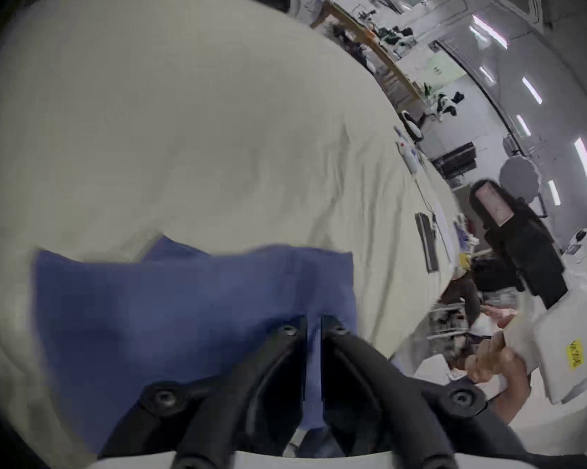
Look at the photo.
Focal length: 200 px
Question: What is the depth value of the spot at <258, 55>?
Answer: approximately 26.3 cm

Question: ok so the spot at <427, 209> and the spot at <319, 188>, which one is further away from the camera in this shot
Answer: the spot at <427, 209>

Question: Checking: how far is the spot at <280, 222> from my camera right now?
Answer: approximately 20.0 cm

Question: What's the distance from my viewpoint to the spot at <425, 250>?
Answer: approximately 42.1 cm

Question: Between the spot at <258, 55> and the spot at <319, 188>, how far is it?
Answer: approximately 27.8 cm

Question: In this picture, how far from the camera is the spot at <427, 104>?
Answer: approximately 278.9 cm

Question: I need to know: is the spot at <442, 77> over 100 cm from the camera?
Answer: yes

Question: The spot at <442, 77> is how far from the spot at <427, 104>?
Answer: approximately 129.7 cm

